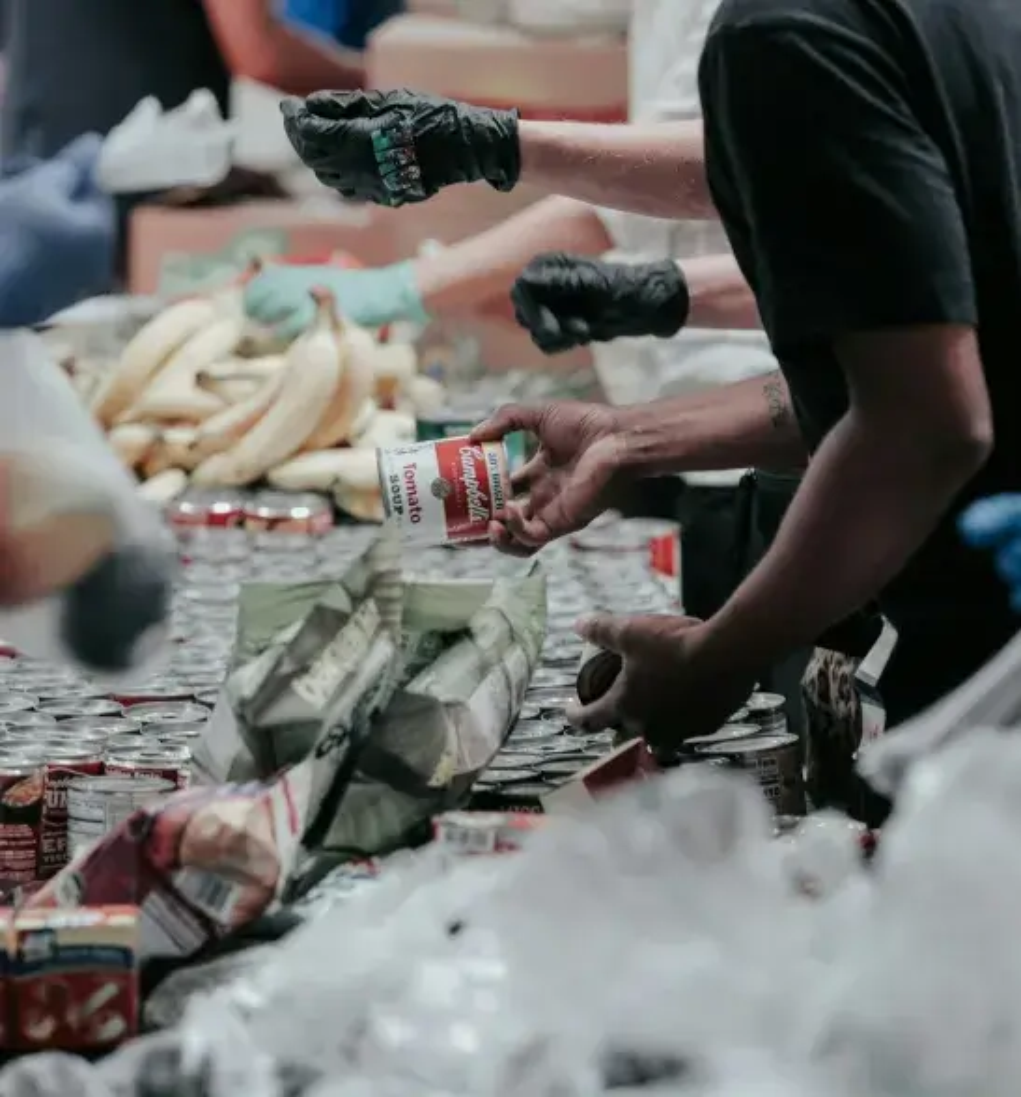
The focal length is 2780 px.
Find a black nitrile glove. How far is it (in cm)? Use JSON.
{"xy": [402, 144], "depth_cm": 217.1}
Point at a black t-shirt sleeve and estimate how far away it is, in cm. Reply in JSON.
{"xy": [831, 185], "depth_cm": 162.9}
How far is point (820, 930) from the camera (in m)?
1.485
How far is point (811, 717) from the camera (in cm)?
213.8
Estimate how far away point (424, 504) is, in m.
2.136
